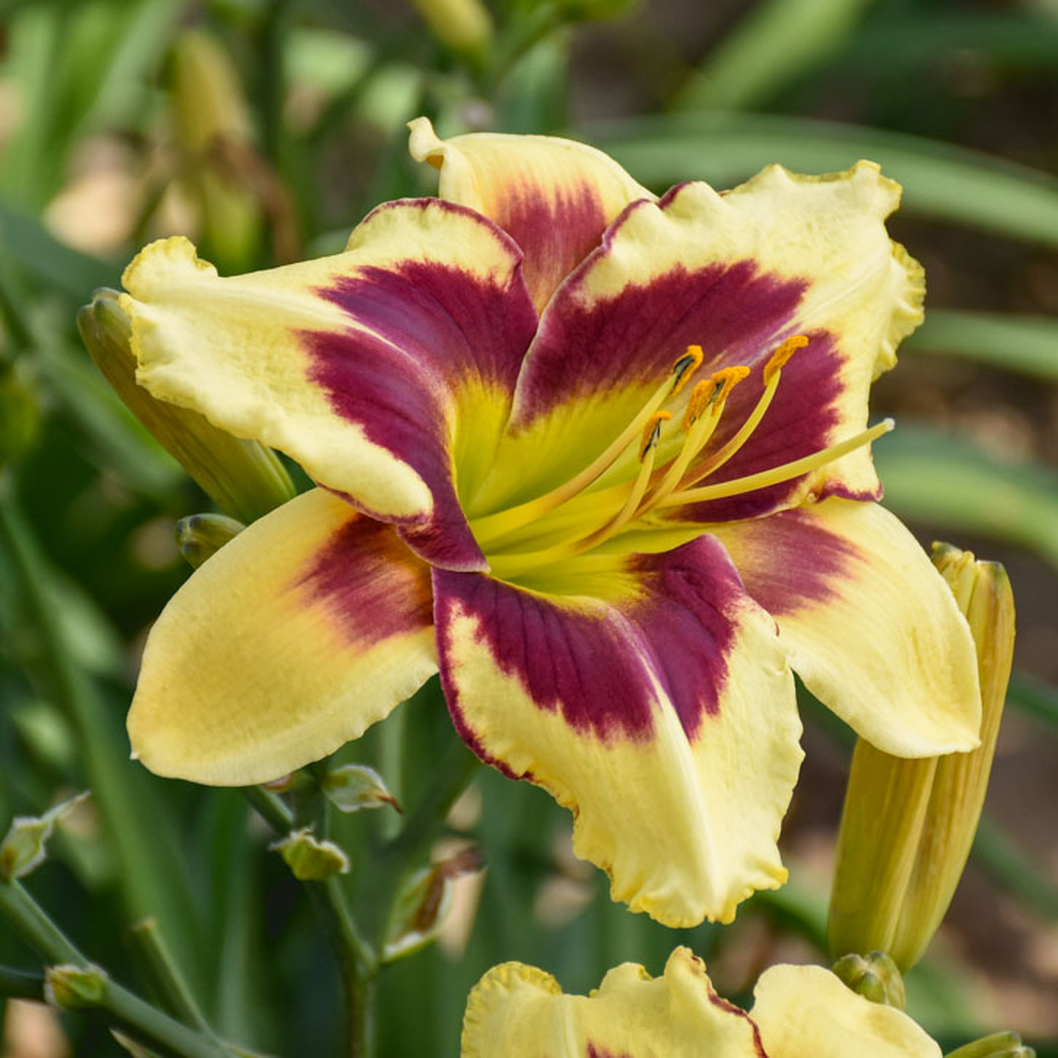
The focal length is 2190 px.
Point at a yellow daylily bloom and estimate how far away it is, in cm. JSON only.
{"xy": [565, 499], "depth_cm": 36.2}
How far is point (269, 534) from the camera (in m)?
0.333
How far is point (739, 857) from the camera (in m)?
0.326
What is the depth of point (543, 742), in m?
0.328
